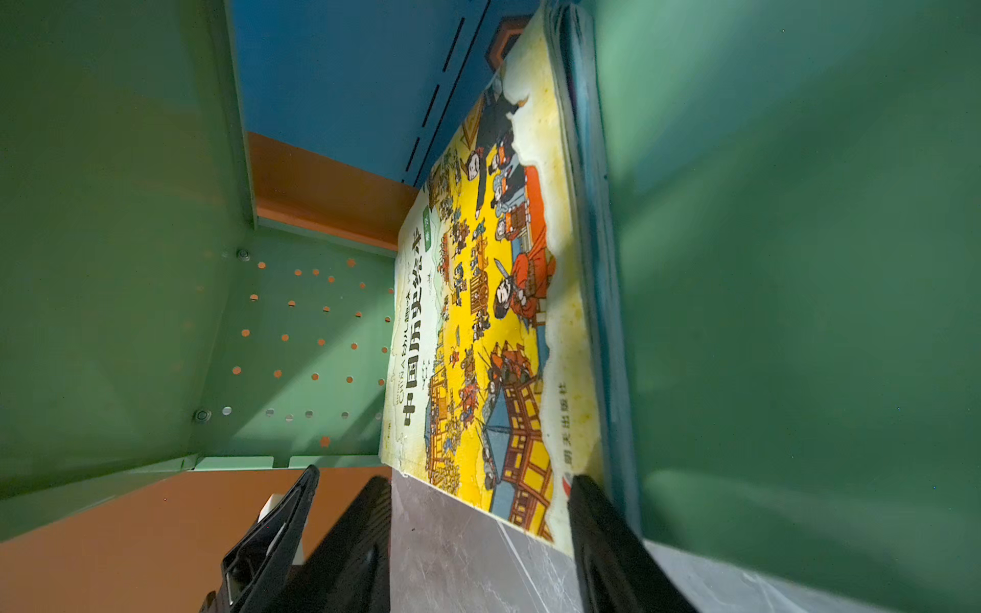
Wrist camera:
Question: From the camera's view, which way should the gripper move to reach the teal book at (611, 318): left or right?
(A) right
(B) left
Answer: A

Question: From the camera's view, which side of the gripper, right or left, is the same side the teal book at (611, 318) is on?
(A) left
(B) right
Answer: B

